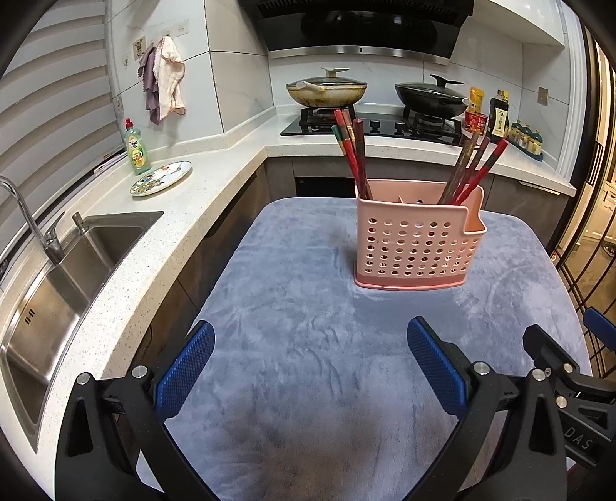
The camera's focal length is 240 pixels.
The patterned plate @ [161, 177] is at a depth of 57.5cm.
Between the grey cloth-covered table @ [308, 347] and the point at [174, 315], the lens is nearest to the grey cloth-covered table @ [308, 347].
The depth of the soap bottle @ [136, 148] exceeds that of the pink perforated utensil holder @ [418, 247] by 34.8cm.
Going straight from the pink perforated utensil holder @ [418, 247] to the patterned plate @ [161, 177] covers 67.5cm.
